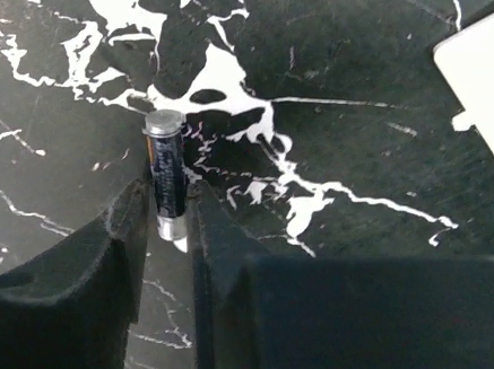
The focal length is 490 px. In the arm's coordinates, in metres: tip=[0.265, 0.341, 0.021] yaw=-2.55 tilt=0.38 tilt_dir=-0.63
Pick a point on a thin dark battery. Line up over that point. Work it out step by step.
Thin dark battery: at (164, 121)
Where the gripper would land: (166, 187)
Gap right in the picture ≈ 0.000 m
Gap up in the picture ≈ 0.023 m
Picture right, in the arm's axes = (cos(yaw), sin(yaw)) = (cos(-2.55), sin(-2.55)) = (-0.830, -0.558)
Picture up, in the arm's axes = (-sin(yaw), cos(yaw)) = (0.558, -0.830)
Move = gap right × picture right + gap up × picture up = 0.000 × (-0.830, -0.558) + 0.023 × (0.558, -0.830) = (0.013, -0.019) m
Target = tip + move = (0.265, 0.341) + (0.013, -0.019) = (0.278, 0.322) m
Distance to move = √(0.013² + (-0.019)²) = 0.023 m
Already lined up (within 0.02 m)? 0.023 ≥ 0.02, so no
